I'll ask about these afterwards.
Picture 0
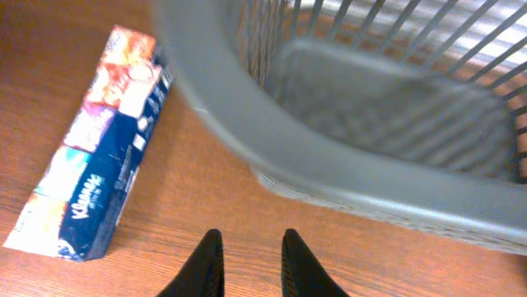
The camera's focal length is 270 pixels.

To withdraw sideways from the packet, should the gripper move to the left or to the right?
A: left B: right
B
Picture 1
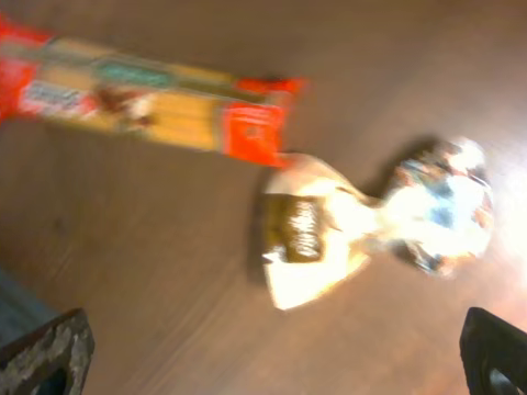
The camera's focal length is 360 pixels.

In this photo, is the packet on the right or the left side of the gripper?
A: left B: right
A
